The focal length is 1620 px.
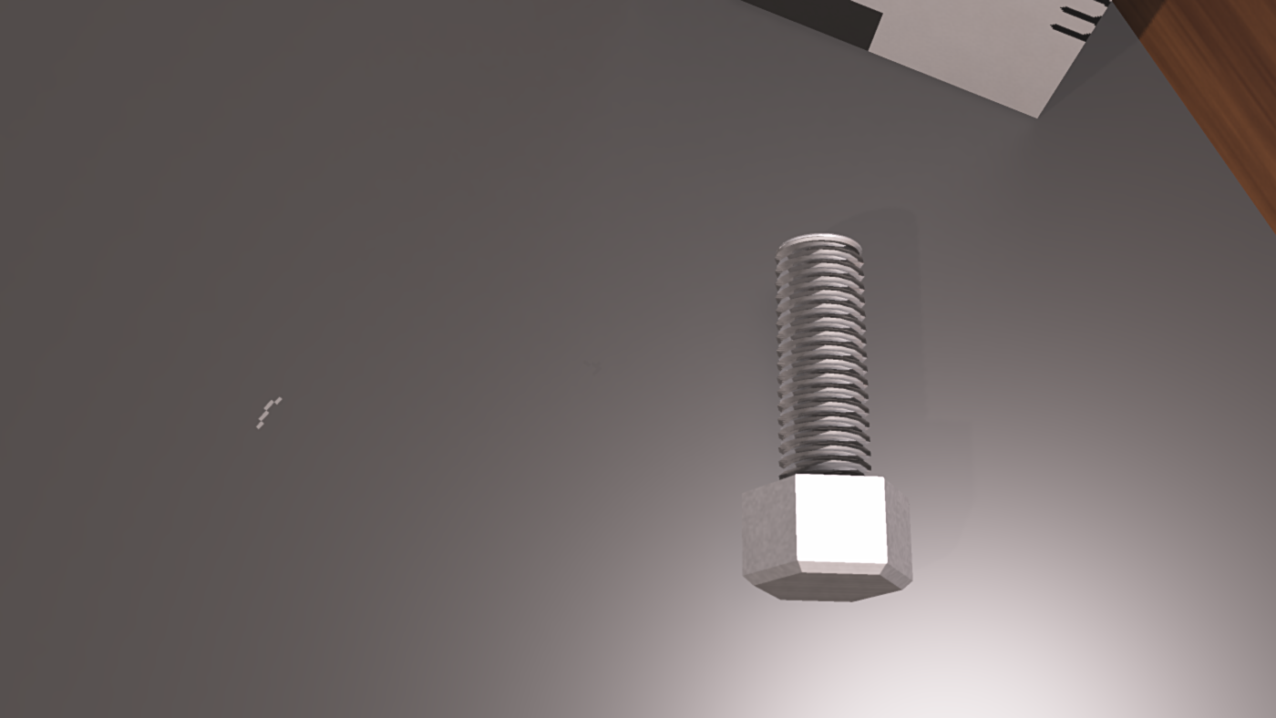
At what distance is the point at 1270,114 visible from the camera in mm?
300

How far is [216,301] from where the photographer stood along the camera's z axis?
29.3 centimetres

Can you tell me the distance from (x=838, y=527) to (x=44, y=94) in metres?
0.17

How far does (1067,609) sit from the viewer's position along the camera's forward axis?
28.5cm

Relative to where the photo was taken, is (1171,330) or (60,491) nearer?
(60,491)

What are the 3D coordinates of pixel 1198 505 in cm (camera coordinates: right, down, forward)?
(10.2, 2.7, 29.3)

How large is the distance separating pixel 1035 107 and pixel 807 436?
8.9cm

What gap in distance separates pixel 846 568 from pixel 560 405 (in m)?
0.06

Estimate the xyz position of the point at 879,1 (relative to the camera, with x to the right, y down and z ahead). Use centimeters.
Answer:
(4.5, -6.7, 30.4)

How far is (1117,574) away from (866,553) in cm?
5.7

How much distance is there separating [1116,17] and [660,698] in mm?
166

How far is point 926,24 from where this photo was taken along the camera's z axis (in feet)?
1.00

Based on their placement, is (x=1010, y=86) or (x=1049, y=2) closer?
(x=1049, y=2)

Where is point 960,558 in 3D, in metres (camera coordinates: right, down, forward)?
(0.057, 0.035, 0.287)

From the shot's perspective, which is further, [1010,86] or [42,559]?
[1010,86]

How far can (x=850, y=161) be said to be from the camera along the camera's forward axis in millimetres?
312

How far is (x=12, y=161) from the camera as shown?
29.9 cm

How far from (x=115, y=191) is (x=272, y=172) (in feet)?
0.09

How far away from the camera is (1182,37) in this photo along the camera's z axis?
1.029ft

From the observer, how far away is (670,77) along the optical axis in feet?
1.03

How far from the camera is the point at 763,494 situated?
269mm
